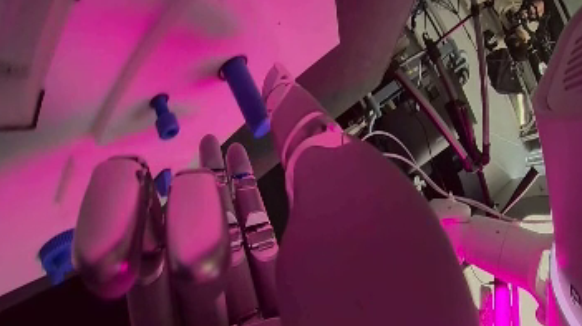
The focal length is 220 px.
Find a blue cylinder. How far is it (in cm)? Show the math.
Pixel: (236, 73)
Endpoints: (229, 59), (266, 133)
Size in the image = √((266 - 229)² + (133 - 59)²) = 83 px
Physical size ≈ 4.7 cm
Distance from the camera = focal length · physical size / size in the image = 220 · 4.7 / 83 = 12.5 cm
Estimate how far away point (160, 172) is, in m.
0.197
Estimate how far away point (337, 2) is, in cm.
15.9
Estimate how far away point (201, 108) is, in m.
0.163
